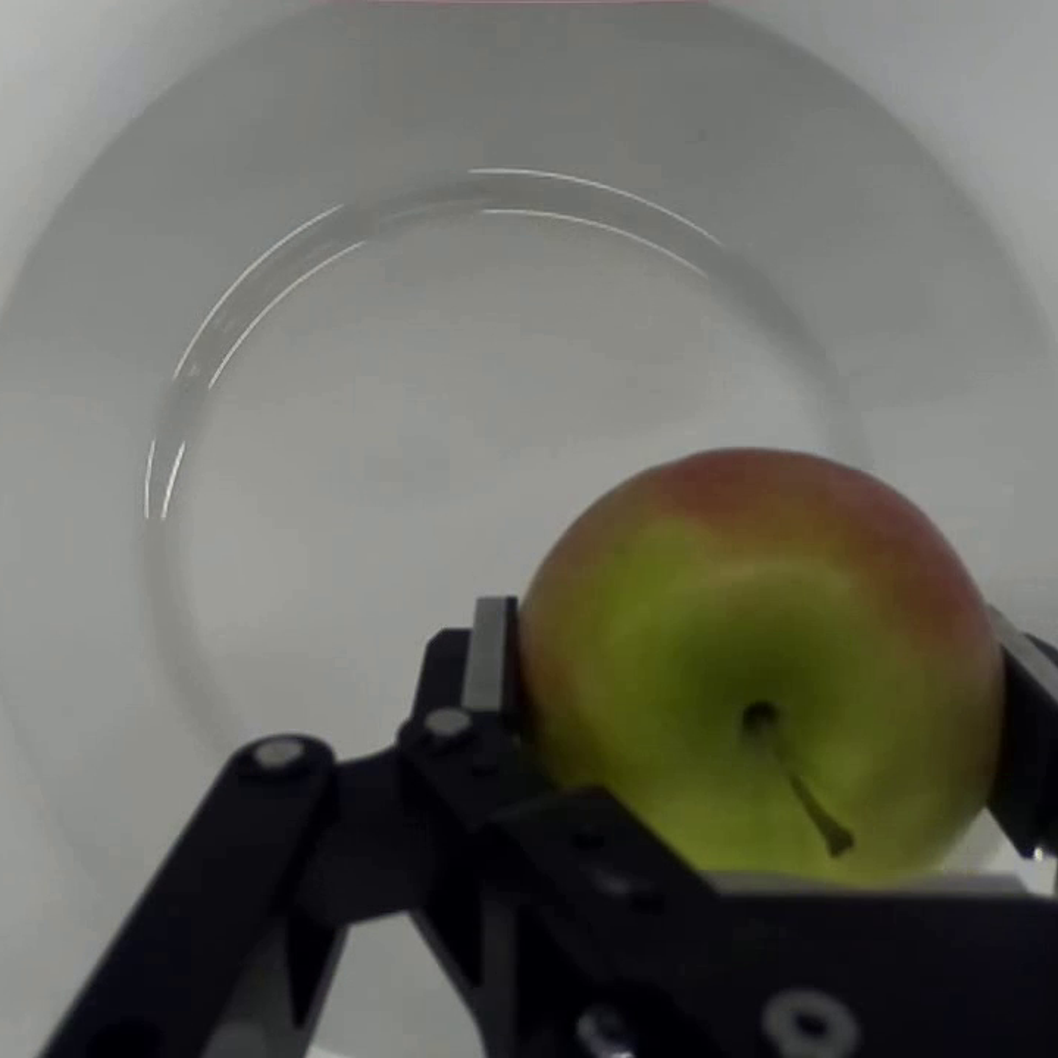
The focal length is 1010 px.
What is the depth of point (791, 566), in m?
0.131
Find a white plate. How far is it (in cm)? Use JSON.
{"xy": [454, 428], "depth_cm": 24.1}
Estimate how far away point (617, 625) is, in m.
0.133
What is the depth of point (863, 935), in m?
0.084
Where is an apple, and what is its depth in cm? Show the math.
Location: (764, 660)
Endpoints: (523, 638), (1003, 688)
Size in the image = sqrt((1003 - 523)**2 + (688 - 638)**2) = 483 px
True size ~ 6.6 cm
Depth = focal length * true size / size in the image = 1010 * 6.6 / 483 = 13.8 cm
